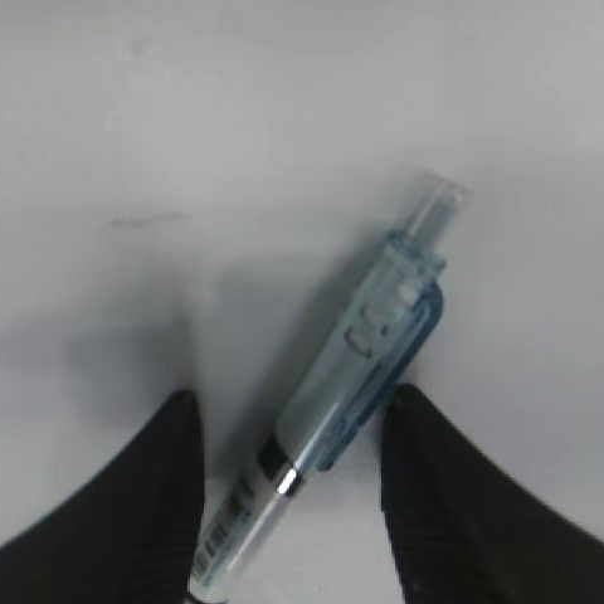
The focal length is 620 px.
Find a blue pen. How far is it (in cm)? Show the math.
Position in the image: (359, 365)
Edges: (301, 380), (366, 421)
Size in the image = √((366 - 301)² + (421 - 380)²) = 77 px
Physical size ≈ 1.4 cm
Depth = focal length · physical size / size in the image = 620 · 1.4 / 77 = 11.3 cm
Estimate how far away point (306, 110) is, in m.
0.10
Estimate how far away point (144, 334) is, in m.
0.11
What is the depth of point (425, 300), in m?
0.10
